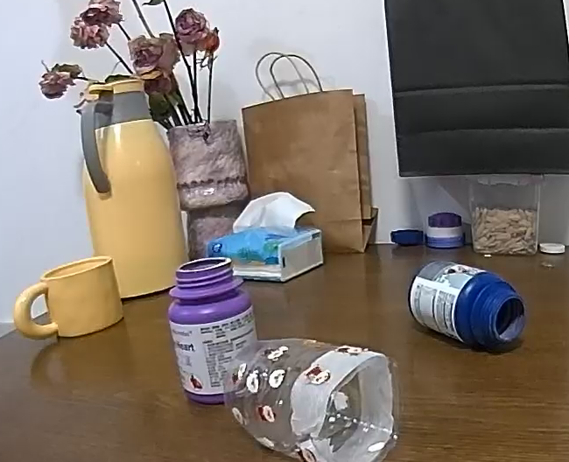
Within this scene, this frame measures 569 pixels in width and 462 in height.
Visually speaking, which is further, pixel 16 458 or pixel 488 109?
pixel 488 109

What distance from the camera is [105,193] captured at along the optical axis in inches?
28.38

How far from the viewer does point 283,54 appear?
92.5cm

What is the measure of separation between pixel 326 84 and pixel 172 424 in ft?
2.253

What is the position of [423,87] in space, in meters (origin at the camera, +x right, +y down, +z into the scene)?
(0.187, -0.211, 0.734)

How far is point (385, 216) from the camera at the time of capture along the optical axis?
915 mm

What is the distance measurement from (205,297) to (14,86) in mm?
1126

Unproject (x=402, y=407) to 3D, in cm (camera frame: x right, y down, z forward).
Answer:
(7.9, 11.8, 34.2)

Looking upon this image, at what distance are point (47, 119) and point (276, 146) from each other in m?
0.617

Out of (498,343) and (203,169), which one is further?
(203,169)

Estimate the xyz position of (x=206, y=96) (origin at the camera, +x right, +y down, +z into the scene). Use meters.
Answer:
(-0.139, -0.239, 0.921)

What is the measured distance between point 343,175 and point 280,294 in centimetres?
27.6

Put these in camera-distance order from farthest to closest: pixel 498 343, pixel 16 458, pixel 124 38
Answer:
pixel 124 38 → pixel 498 343 → pixel 16 458

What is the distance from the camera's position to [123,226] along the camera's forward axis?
729mm

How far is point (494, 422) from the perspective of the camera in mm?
305

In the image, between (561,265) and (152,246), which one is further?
(152,246)

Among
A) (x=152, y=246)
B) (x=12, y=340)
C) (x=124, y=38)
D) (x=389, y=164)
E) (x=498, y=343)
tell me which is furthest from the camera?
(x=124, y=38)

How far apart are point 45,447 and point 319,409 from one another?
0.231 meters

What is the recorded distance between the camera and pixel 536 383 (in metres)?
0.346

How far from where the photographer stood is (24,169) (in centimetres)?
123.6

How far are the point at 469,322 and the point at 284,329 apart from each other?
7.71 inches

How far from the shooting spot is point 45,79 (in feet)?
3.008

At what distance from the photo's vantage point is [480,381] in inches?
14.40
